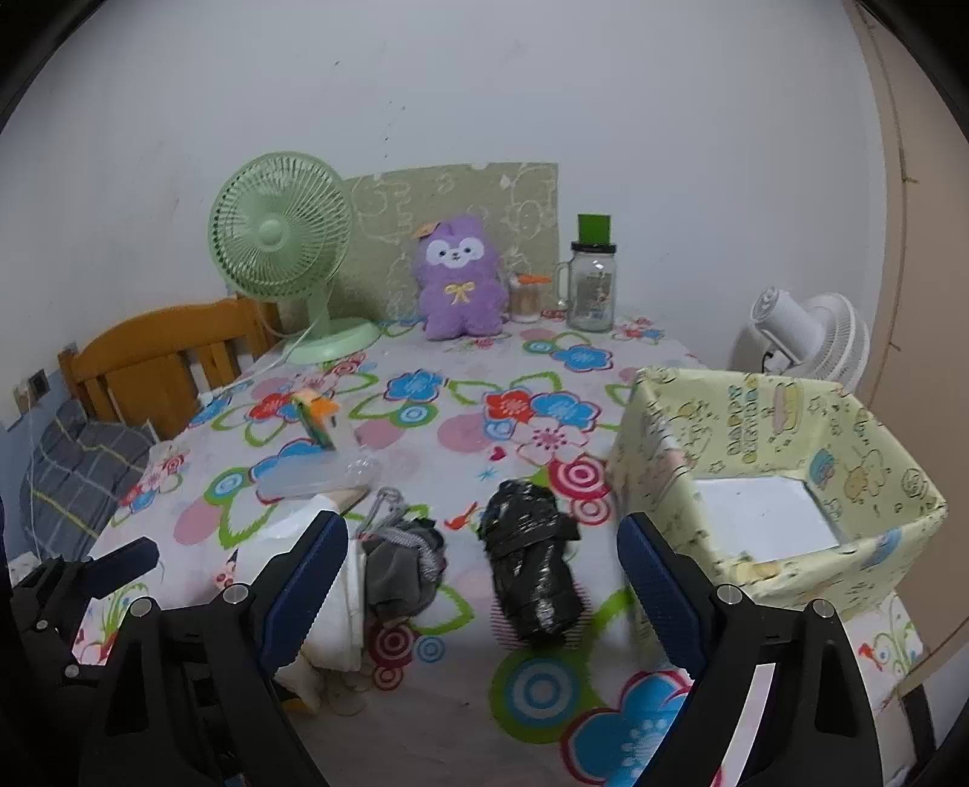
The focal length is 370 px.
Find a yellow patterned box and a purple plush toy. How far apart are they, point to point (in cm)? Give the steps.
Yellow patterned box: at (691, 424), depth ≈ 22.5 cm
Purple plush toy: at (455, 266), depth ≈ 54.0 cm
Gap in the image plane ≈ 29.6 cm
Depth gap = 54.0 - 22.5 = 31.5 cm
Straight-line distance = √(gap in the image plane² + depth gap²) = √(29.6² + 31.5²) = 43.2 cm
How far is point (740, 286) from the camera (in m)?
0.650
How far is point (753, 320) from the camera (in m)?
0.587
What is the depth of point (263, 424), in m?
0.385
